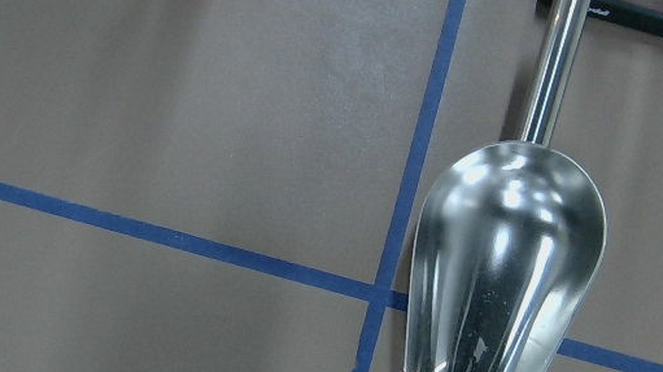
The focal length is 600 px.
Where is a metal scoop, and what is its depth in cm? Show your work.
Pixel: (502, 276)
Opposite edges: (457, 161), (607, 236)
Span in pixels = sqrt((607 - 457)^2 + (236 - 161)^2) = 168 px
True span ≈ 8.5 cm
Distance from the camera = focal length * true span / span in pixels = 600 * 8.5 / 168 = 30.4 cm
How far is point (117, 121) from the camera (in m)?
0.356
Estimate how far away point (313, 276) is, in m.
0.347
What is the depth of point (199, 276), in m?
0.346
